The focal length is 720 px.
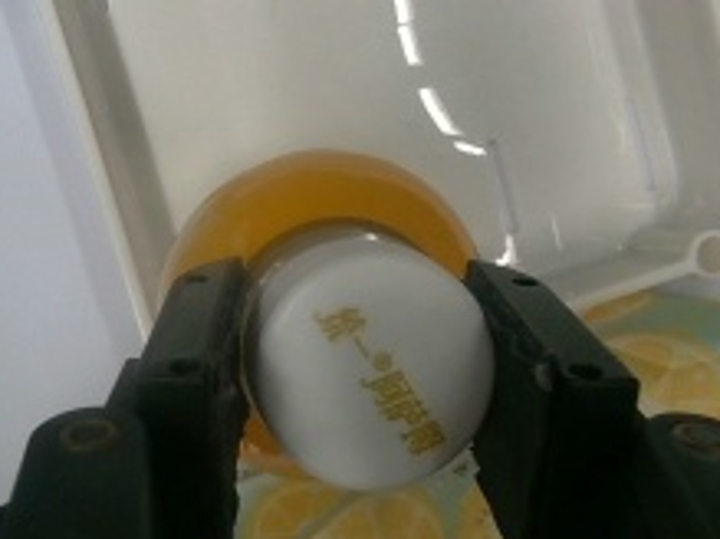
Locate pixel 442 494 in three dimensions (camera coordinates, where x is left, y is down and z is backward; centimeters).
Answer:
(-2.2, 6.2, -19.9)

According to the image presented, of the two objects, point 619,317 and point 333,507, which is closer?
point 333,507

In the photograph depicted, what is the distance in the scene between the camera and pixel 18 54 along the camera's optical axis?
0.234 metres

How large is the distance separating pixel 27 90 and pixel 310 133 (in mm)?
99

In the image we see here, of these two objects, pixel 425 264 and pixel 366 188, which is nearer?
pixel 425 264

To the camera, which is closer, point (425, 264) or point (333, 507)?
point (425, 264)

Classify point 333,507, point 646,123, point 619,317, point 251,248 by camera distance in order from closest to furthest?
point 251,248
point 333,507
point 619,317
point 646,123

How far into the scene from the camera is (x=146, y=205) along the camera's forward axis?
24.1 cm

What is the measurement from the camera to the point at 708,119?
10.10 inches

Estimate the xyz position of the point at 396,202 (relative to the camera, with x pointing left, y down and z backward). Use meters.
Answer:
(-0.006, -0.011, -0.124)

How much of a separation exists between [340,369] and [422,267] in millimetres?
16

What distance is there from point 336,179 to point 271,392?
0.045m

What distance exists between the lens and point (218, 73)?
0.244 meters

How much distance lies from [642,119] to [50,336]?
227 millimetres

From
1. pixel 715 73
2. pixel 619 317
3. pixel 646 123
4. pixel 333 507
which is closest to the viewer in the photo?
pixel 333 507

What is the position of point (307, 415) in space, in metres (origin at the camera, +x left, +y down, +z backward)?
(0.007, 0.018, -0.088)

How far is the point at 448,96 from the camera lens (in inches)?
10.23

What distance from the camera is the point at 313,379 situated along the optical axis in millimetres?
88

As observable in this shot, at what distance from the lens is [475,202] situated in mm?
264

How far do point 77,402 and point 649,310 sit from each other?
0.635 ft

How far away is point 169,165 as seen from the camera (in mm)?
244

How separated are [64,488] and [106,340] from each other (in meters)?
0.197

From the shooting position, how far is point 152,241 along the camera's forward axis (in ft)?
0.785
